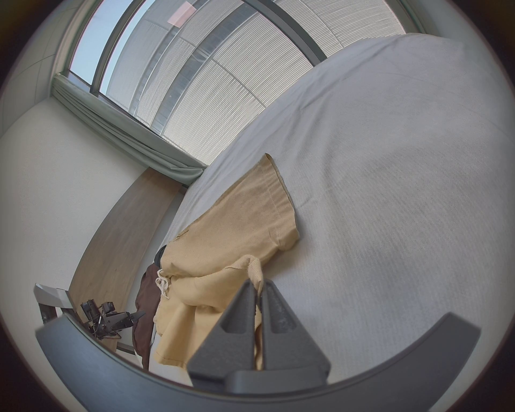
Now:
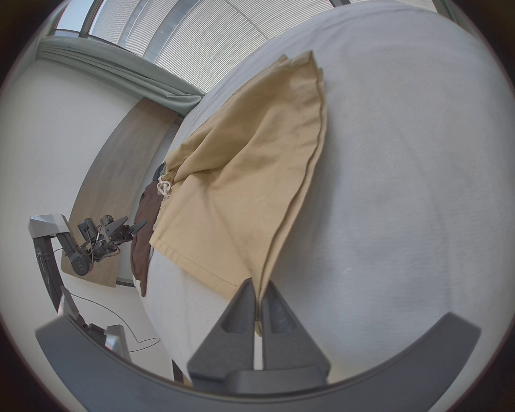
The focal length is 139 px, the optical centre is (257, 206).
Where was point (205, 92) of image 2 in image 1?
[206, 165]
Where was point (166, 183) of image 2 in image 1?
[163, 280]
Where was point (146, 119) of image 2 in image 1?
[151, 189]
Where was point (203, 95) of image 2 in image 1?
[204, 168]
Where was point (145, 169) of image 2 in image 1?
[149, 240]
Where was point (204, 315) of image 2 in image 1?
out of view
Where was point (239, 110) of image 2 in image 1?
[210, 280]
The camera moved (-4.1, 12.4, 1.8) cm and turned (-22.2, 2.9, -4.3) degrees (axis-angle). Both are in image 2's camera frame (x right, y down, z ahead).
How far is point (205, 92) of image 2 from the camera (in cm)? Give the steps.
In image 1: (206, 165)
Lens distortion: too large to triangulate
Depth by eye ≈ 96.0 cm
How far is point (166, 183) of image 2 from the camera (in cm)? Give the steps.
In image 1: (163, 280)
Lens distortion: too large to triangulate
Depth by eye ≈ 35.6 cm
